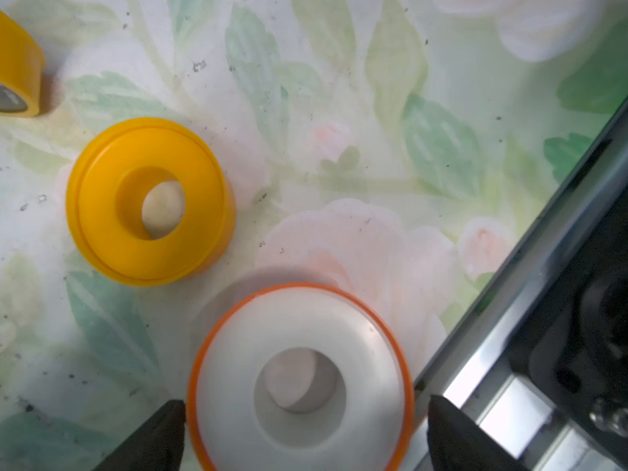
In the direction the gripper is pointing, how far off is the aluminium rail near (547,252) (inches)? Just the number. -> 1.5
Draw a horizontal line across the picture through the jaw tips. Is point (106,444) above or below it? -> below
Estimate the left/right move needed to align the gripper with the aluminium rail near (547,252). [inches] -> 4.1 to the right
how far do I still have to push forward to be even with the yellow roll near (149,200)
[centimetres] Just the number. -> 4.5
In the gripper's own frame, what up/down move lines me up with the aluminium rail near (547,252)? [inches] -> 1.4 up
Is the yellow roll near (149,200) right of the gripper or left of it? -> left
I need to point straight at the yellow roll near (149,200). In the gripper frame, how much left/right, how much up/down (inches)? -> 2.6 to the left / 2.2 up
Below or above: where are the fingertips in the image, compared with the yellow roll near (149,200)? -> below
